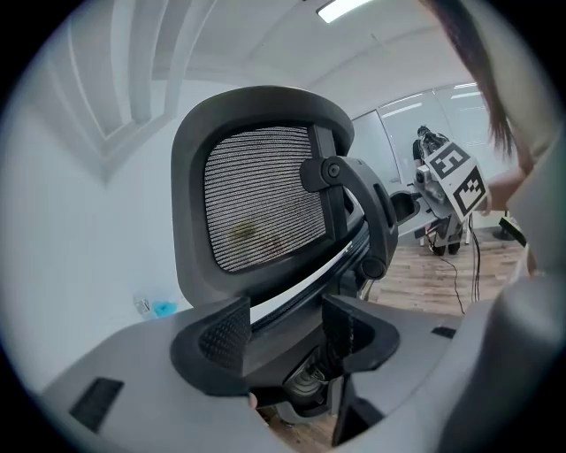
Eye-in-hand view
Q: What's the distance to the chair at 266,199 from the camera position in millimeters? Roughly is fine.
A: The depth is 106 millimeters.
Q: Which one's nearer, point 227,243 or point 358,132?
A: Looks like point 227,243.
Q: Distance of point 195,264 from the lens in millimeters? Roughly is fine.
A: The depth is 85 millimeters.
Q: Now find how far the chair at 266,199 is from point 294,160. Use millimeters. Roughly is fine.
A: Somewhere around 44 millimeters.
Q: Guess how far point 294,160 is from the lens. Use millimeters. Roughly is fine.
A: Roughly 111 millimeters.
